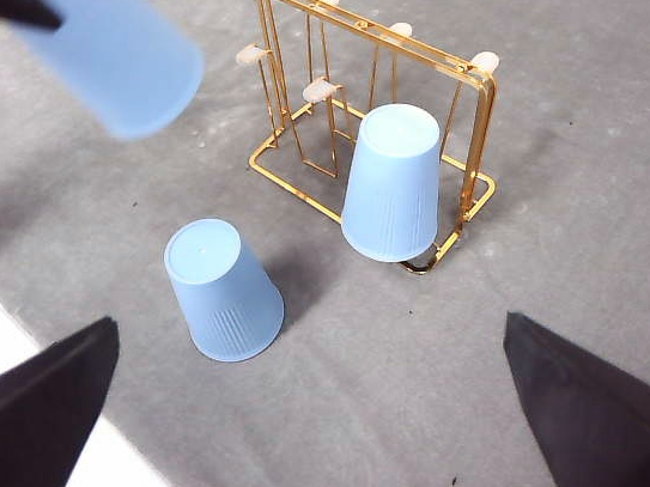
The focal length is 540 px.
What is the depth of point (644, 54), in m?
0.606
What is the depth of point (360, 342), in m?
0.443
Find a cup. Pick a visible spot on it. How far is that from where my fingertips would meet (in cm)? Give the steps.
Where the fingertips would meet: at (315, 332), depth: about 12.3 cm
Cup: at (390, 201), depth: about 38.6 cm
Forward = object depth - fingertip depth = 38.6 - 12.3 = 26.3 cm
Right of the fingertips: about 5.6 cm
Down from the fingertips: about -3.1 cm
Total distance = sqrt(forward^2 + right^2 + down^2) = sqrt(26.3^2 + 5.6^2 + (-3.1)^2) = 27.1 cm
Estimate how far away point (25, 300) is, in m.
0.506
